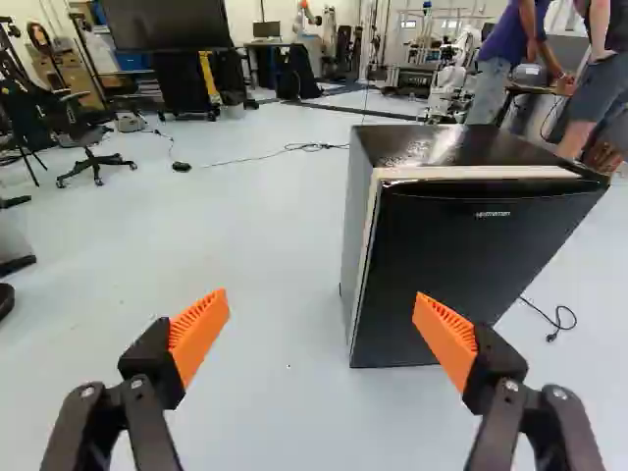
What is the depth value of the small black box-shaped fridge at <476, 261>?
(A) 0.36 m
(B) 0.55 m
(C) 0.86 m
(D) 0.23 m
B
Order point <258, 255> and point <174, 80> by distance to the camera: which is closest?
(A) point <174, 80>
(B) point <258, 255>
B
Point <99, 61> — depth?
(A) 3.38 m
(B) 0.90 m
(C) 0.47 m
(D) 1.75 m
A
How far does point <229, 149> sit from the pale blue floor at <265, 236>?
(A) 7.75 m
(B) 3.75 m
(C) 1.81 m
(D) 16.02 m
C
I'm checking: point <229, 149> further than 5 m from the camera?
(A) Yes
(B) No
B
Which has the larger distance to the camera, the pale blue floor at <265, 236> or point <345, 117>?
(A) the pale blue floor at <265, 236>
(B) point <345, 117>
B
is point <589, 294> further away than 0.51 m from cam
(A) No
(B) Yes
B
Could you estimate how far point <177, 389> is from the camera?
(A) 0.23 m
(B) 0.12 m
B
